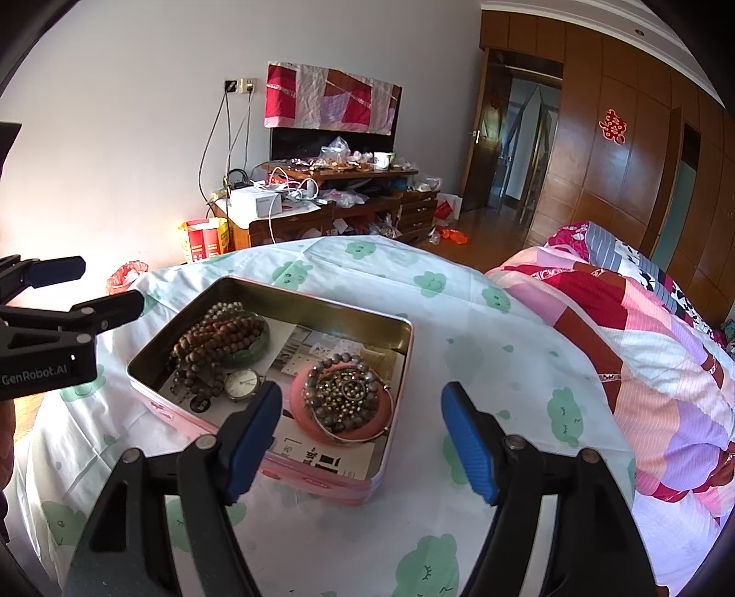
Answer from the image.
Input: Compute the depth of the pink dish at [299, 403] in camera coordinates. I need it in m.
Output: 0.202
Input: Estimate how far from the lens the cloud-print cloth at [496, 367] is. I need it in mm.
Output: 261
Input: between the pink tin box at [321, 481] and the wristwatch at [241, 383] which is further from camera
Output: wristwatch
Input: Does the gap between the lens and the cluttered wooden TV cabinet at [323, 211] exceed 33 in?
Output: yes
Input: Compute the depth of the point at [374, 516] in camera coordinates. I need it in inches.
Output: 5.8
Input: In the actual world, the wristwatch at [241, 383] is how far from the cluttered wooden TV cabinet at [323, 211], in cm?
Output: 116.6
